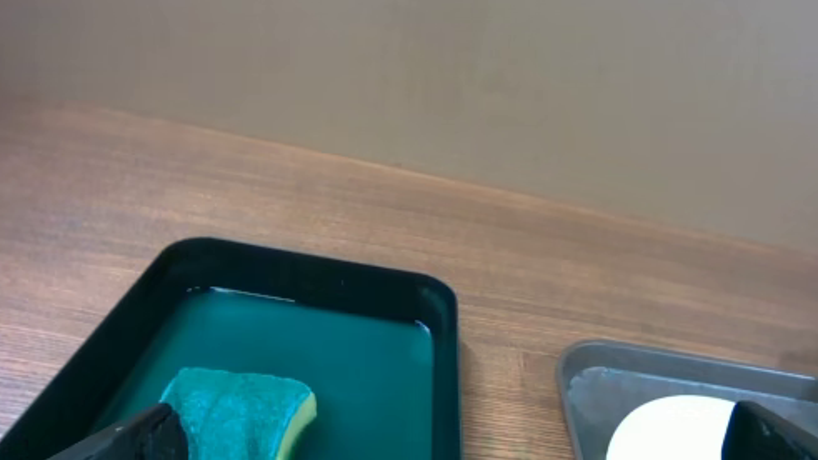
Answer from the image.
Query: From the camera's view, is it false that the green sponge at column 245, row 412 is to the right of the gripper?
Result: yes
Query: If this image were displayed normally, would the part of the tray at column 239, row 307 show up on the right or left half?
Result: left
